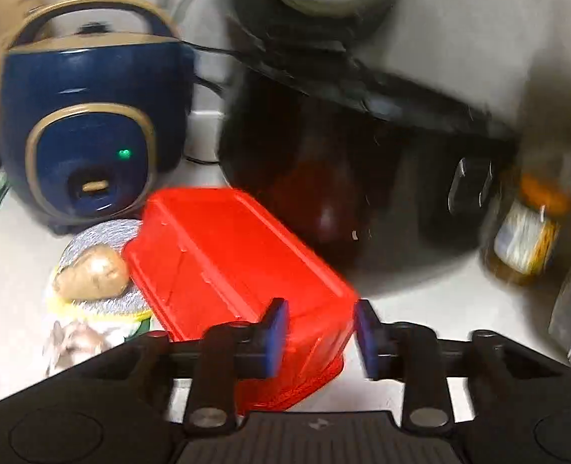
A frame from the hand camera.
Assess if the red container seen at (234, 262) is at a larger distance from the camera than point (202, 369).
Yes.
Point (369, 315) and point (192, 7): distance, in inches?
About 19.4 inches.
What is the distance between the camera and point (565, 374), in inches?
About 2.3 inches.
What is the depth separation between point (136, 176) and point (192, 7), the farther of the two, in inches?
About 5.1 inches.
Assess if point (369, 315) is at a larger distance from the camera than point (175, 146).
No.
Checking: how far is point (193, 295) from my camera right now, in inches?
About 8.1 inches.
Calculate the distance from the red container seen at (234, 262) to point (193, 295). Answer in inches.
About 1.2 inches.
